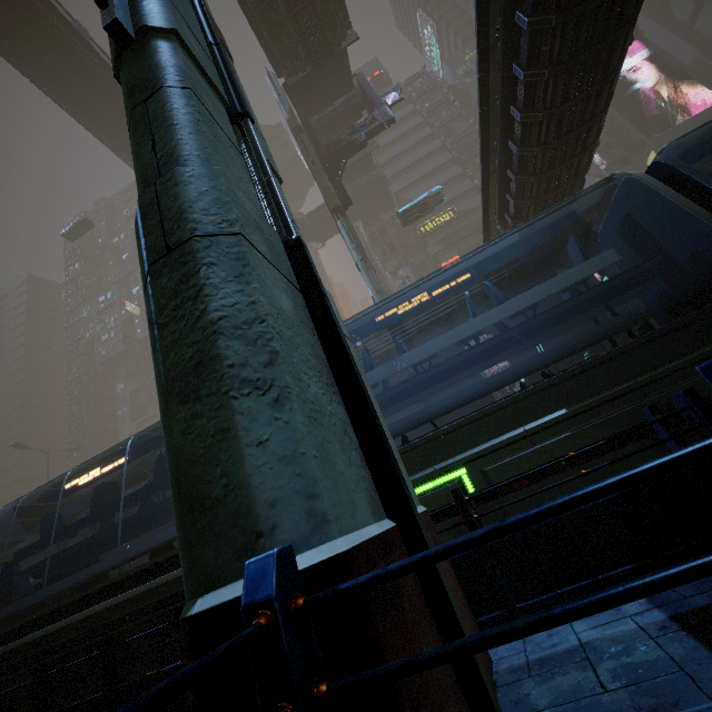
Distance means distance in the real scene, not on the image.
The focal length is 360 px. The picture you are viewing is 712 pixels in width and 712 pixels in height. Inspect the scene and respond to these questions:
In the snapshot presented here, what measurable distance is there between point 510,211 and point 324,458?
1758 cm

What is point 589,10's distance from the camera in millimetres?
8883

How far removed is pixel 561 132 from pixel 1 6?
38474 millimetres

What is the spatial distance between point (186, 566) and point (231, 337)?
1025mm

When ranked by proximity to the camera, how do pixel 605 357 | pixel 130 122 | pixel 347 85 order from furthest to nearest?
pixel 347 85, pixel 605 357, pixel 130 122

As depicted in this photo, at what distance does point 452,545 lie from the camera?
2.65ft

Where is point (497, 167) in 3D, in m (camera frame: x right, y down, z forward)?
(5.77, -7.67, 14.48)

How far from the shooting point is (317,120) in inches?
1231

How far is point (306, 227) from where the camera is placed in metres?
48.6

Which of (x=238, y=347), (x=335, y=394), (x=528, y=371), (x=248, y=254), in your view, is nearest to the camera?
(x=238, y=347)

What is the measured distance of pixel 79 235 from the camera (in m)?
47.6

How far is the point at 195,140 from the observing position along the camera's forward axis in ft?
8.41

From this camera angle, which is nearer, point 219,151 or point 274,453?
point 274,453

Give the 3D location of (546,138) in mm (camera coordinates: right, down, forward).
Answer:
(6502, -7412, 12133)

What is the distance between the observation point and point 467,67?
5631cm

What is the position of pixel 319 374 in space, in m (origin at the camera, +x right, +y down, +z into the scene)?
(-0.23, 0.11, 2.22)

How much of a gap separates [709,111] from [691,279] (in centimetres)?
5507

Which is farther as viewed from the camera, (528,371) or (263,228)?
(528,371)

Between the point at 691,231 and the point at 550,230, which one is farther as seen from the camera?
the point at 550,230

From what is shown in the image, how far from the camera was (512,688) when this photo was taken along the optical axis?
242cm

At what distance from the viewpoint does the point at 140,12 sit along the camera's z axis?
327 cm

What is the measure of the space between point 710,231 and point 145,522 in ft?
36.9

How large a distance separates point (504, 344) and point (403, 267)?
140ft
